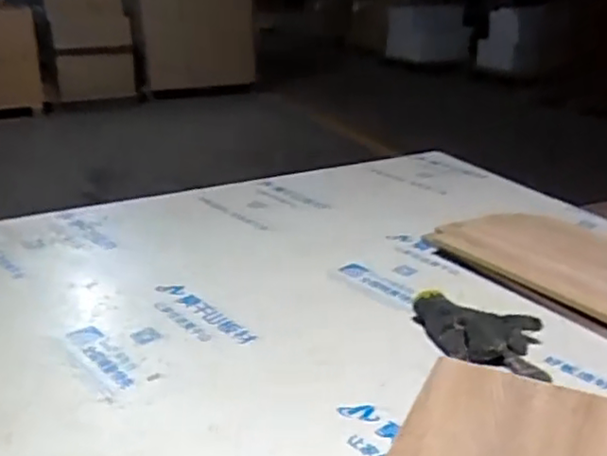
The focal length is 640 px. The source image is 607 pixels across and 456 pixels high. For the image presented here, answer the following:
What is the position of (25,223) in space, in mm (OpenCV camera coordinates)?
(-541, -8, 1250)

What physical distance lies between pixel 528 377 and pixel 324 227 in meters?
0.625

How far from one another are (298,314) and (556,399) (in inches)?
15.10

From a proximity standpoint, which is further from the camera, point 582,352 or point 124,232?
point 124,232

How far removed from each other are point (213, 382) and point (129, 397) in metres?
0.102

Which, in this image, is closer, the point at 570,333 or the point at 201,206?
the point at 570,333

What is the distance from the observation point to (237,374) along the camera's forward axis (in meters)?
0.817

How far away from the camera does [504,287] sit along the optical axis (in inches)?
39.64

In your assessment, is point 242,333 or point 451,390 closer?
point 451,390

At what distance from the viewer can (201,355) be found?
2.809 feet

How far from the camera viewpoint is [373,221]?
4.710ft

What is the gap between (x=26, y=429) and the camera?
2.357 ft

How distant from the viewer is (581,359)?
2.804 ft

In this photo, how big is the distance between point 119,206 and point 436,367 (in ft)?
2.484

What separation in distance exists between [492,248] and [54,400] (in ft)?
2.358

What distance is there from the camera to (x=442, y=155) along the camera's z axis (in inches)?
66.36

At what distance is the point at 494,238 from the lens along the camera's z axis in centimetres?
113.9

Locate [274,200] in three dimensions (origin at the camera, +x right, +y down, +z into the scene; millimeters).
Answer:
(-63, -61, 1405)

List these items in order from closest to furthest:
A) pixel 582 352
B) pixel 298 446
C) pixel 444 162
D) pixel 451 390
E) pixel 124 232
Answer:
pixel 298 446 < pixel 451 390 < pixel 582 352 < pixel 124 232 < pixel 444 162

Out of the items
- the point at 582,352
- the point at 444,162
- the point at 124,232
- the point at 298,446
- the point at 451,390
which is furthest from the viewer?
the point at 444,162

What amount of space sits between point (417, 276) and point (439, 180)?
58.5 cm

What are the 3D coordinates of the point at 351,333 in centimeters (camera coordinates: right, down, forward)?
(6.8, 15.0, 91.7)

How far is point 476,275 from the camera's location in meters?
1.058
